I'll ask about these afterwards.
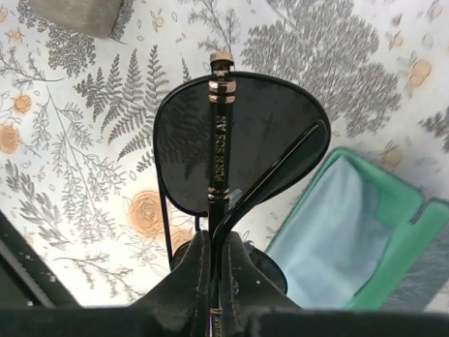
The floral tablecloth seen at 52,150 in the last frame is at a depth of 35 centimeters.
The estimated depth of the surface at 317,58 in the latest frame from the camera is 28 centimeters.
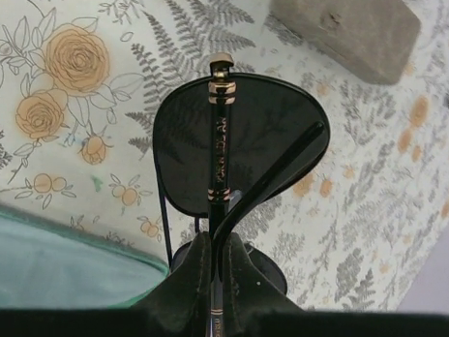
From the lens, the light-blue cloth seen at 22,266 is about 24 centimeters away.
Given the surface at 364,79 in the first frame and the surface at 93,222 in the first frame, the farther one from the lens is the surface at 93,222 in the first frame.
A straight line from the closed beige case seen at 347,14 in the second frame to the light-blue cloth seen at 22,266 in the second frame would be 30 centimeters long.
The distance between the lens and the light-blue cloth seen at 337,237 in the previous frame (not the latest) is 25 centimeters.
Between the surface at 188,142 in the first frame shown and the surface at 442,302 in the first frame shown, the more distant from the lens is the surface at 442,302 in the first frame shown.
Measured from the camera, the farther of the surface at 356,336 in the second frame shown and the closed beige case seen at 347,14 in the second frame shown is the closed beige case seen at 347,14 in the second frame shown.
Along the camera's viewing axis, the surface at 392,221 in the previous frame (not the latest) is 24 centimeters out.
